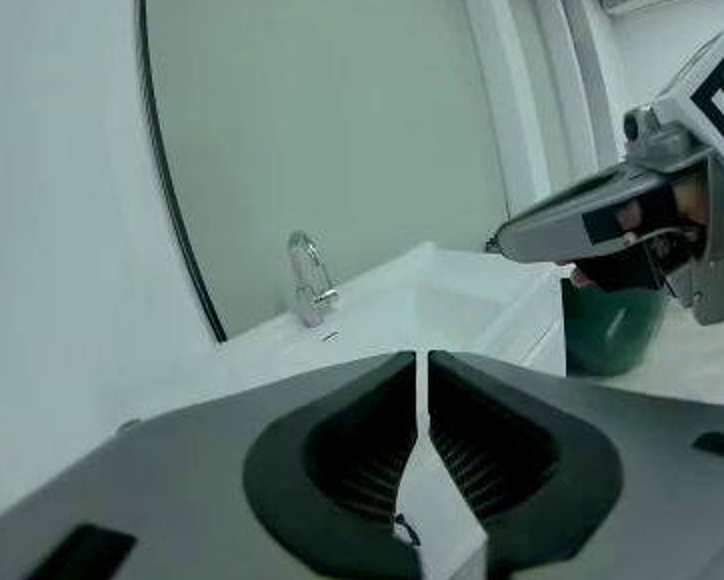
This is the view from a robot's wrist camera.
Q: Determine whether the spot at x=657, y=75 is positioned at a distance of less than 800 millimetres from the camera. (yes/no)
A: No
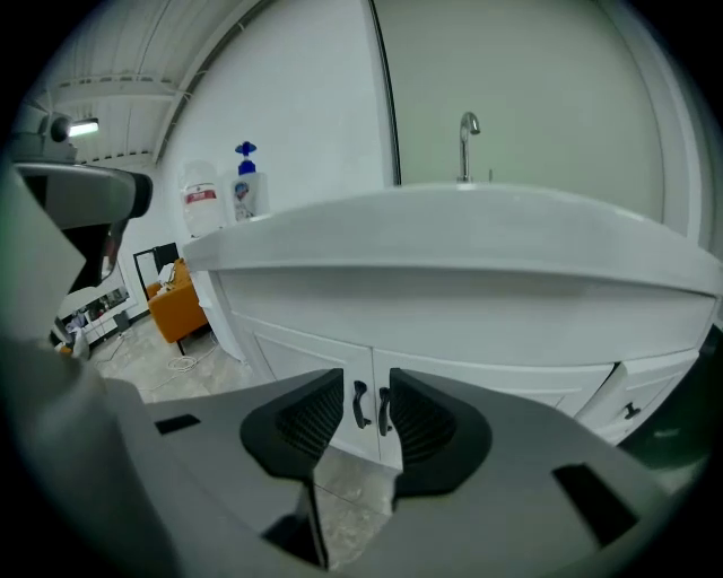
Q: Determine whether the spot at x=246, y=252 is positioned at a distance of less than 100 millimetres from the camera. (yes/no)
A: No
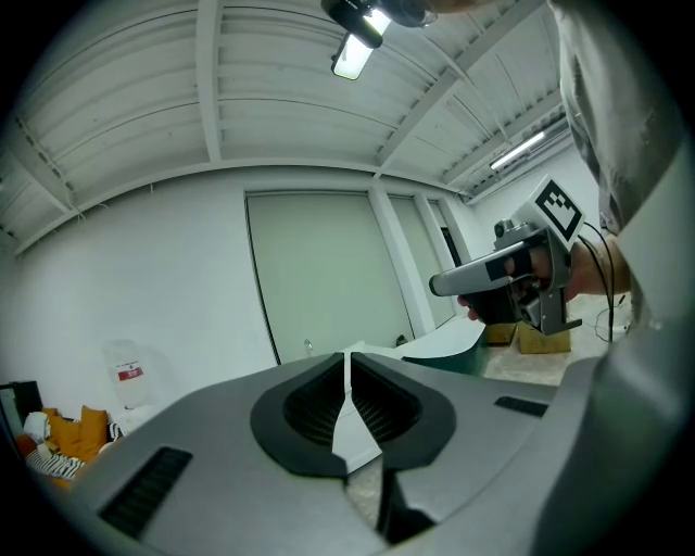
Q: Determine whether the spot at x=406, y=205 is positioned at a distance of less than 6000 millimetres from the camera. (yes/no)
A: Yes
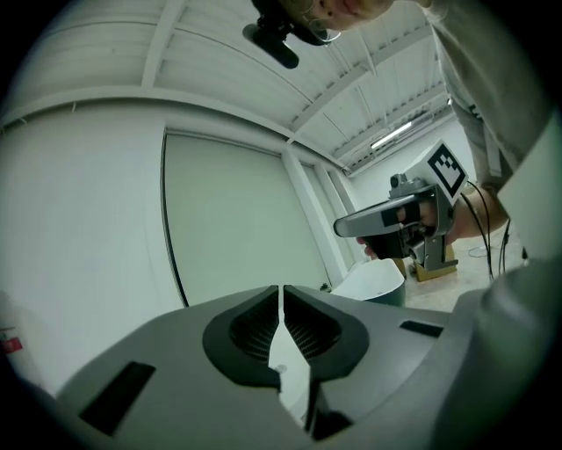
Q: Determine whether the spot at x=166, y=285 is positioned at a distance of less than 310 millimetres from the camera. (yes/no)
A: No
